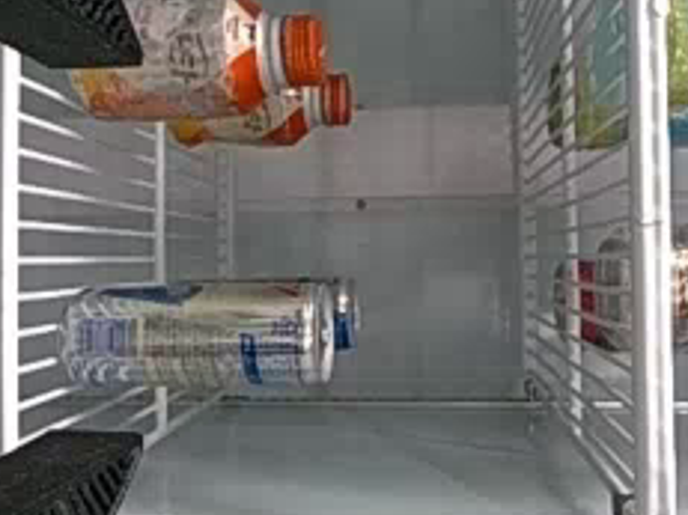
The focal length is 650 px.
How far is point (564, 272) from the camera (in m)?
0.427
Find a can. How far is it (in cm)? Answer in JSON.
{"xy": [186, 334], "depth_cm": 32.2}
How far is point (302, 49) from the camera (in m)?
0.333
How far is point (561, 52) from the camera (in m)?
0.429
